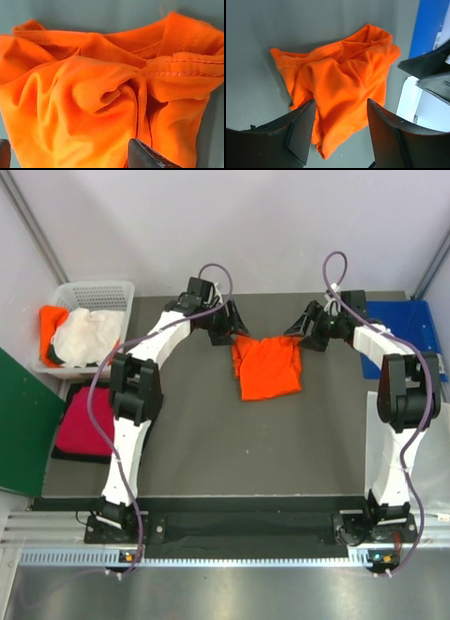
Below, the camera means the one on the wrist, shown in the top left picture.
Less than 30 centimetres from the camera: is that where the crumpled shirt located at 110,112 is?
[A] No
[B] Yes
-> B
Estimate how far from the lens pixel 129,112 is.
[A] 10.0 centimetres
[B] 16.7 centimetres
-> B
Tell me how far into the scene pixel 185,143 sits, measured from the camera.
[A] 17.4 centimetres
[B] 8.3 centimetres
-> A
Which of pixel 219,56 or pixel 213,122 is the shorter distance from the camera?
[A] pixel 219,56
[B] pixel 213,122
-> A
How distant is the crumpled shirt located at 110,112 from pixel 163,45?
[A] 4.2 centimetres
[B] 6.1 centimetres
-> B
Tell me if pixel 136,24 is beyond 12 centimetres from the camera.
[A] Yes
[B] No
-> A
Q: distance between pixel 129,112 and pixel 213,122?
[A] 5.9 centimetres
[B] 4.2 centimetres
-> A
